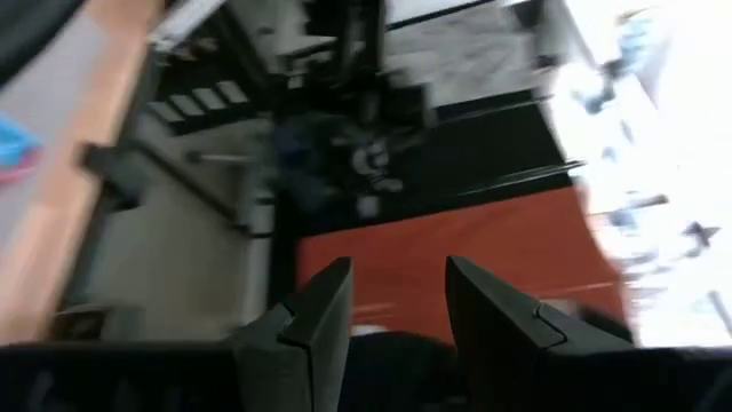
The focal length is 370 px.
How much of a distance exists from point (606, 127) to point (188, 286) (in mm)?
2707

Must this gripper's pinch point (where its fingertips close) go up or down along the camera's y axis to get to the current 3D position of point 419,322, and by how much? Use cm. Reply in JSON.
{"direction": "down", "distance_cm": 43.7}

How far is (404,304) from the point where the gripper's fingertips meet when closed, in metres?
1.518

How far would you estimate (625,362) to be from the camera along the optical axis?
0.135 ft

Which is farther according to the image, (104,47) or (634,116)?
(634,116)

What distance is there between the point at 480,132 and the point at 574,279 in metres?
0.992

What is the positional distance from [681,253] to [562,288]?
1.402 m

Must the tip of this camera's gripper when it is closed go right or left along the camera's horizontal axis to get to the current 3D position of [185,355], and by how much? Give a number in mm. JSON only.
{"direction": "left", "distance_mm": 28}

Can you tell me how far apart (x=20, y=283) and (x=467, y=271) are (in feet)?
0.948

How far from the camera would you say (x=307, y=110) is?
646 mm

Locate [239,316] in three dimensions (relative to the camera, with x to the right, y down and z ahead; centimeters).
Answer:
(-60.6, 49.7, 172.7)

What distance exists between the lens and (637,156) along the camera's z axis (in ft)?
7.915

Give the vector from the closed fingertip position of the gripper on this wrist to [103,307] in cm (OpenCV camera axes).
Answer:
(-19.5, 4.9, 14.6)

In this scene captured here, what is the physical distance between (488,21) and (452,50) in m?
0.321

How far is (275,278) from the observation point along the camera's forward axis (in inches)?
72.15

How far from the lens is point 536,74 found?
7.122ft

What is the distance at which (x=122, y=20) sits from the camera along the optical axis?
370mm

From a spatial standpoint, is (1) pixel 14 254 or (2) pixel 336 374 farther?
(1) pixel 14 254

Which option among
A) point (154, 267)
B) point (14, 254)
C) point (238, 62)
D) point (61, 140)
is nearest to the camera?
point (14, 254)

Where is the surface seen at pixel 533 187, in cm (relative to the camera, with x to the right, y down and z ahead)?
(80.3, -11.3, 180.3)

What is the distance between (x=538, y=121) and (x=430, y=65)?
79.0 centimetres

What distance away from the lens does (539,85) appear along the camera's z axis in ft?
7.002

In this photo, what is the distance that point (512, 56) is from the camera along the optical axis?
7.428ft

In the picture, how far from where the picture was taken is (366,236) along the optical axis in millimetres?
1841

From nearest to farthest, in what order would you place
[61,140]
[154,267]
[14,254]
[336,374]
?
[336,374] → [14,254] → [61,140] → [154,267]

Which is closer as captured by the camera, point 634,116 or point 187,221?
point 187,221

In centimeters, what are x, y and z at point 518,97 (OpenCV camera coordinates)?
(86.6, -65.0, 213.4)
